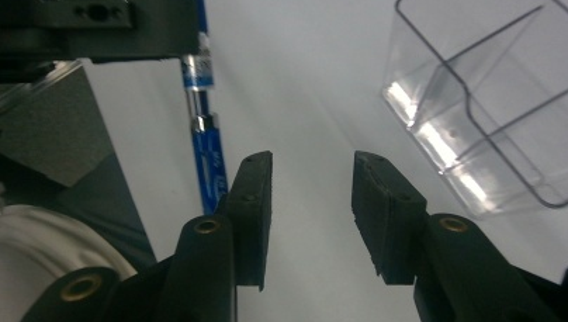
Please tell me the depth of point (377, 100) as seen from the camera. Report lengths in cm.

25.5 cm

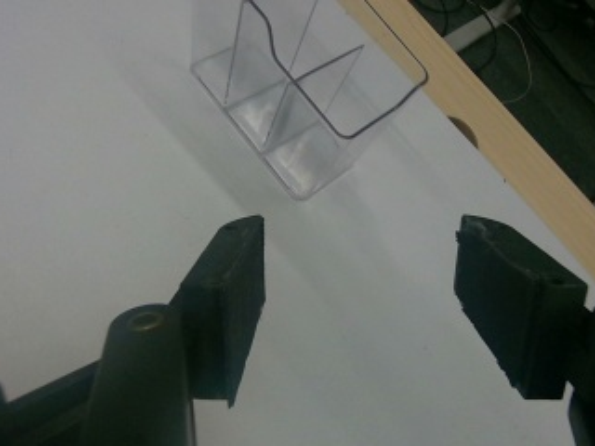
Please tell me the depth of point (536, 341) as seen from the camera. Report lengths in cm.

6.9 cm

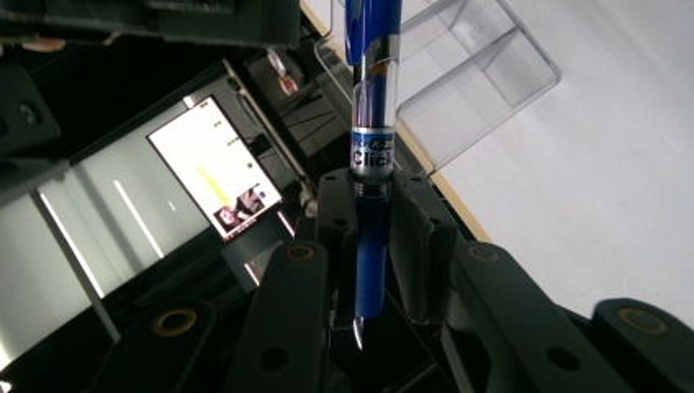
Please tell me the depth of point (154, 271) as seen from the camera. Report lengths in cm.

278.5 cm

